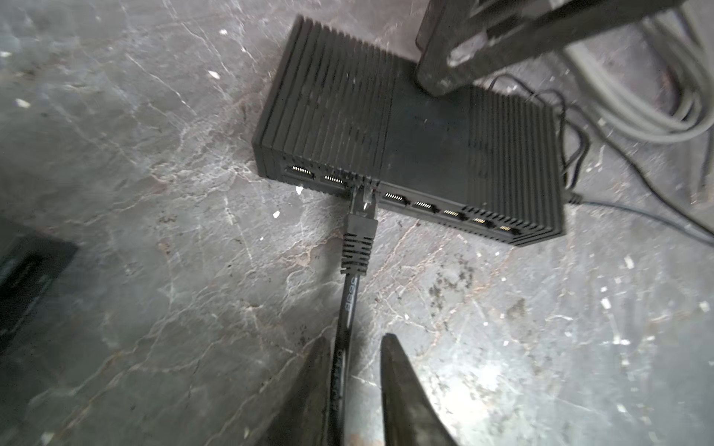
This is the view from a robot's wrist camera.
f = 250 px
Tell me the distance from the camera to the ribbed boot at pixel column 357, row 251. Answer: ~10.1 cm.
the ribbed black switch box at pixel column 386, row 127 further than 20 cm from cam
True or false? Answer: False.
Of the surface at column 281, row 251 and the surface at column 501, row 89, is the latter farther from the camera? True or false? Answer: True.
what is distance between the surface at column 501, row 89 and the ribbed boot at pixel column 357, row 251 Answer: ~15.8 cm.
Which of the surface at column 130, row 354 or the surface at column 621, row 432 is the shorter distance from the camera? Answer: The surface at column 130, row 354.
